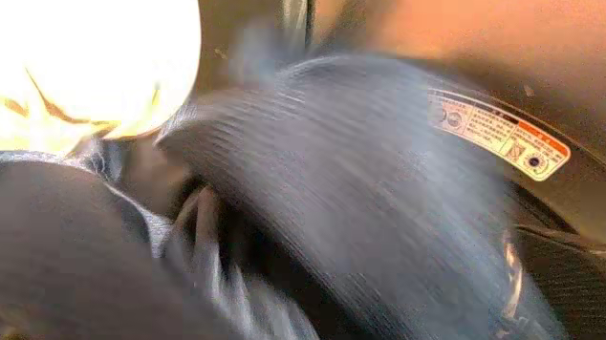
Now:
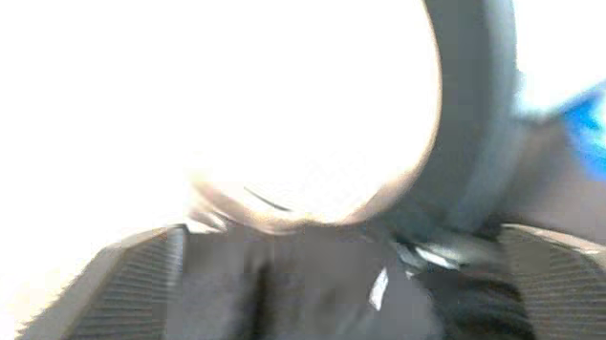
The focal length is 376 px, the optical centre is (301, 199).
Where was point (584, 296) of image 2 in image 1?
on the gripper
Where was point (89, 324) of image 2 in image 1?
on the gripper
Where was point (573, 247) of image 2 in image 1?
on the gripper
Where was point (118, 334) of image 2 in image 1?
on the gripper
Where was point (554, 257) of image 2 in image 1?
on the gripper
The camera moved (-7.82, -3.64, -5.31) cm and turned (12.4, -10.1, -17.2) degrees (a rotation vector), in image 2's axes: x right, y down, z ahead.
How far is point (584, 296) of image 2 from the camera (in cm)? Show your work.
Same point in image 1: it moves with the camera, so can't triangulate
Depth ≈ 8.2 cm
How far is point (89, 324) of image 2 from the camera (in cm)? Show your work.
Same point in image 1: it moves with the camera, so can't triangulate
Depth ≈ 7.2 cm
